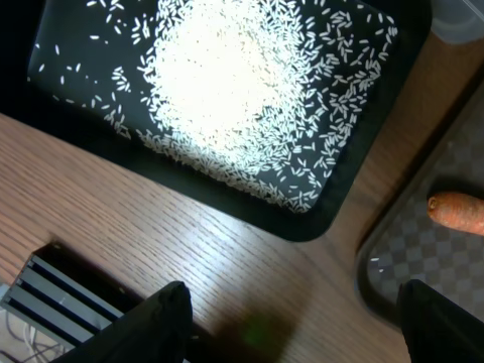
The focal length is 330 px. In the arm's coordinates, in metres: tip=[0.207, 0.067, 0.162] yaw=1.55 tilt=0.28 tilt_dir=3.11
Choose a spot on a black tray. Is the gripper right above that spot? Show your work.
Black tray: at (3, 24)
Going straight down, the gripper lands at: (290, 186)
Gap right in the picture: about -0.199 m
Gap up in the picture: about 0.116 m
Picture right, in the arm's axes = (cos(yaw), sin(yaw)) = (cos(1.55), sin(1.55)) = (0.021, 1.000)
Picture up, in the arm's axes = (-sin(yaw), cos(yaw)) = (-1.000, 0.021)
Move = gap right * picture right + gap up * picture up = -0.199 * (0.021, 1.000) + 0.116 * (-1.000, 0.021) = (-0.120, -0.197) m
New position = tip + move = (0.207, 0.067) + (-0.120, -0.197) = (0.087, -0.130) m
Length of the move = sqrt((-0.120)^2 + (-0.197)^2) = 0.231 m
Lined up (within 0.02 m)? 0.231 >= 0.02, so no
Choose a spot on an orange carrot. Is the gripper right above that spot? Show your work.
Orange carrot: at (458, 211)
Going straight down, the gripper lands at: (290, 186)
Gap right in the picture: about 0.122 m
Gap up in the picture: about -0.012 m
Picture right, in the arm's axes = (cos(yaw), sin(yaw)) = (cos(1.55), sin(1.55)) = (0.021, 1.000)
Picture up, in the arm's axes = (-sin(yaw), cos(yaw)) = (-1.000, 0.021)
Move = gap right * picture right + gap up * picture up = 0.122 * (0.021, 1.000) + (-0.012) * (-1.000, 0.021) = (0.015, 0.122) m
New position = tip + move = (0.207, 0.067) + (0.015, 0.122) = (0.222, 0.189) m
Length of the move = sqrt(0.015^2 + 0.122^2) = 0.123 m
Lined up (within 0.02 m)? 0.123 >= 0.02, so no
